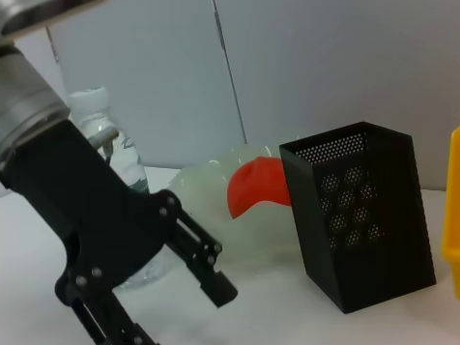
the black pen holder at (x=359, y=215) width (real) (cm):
9.4
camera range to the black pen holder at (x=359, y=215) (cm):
39.3
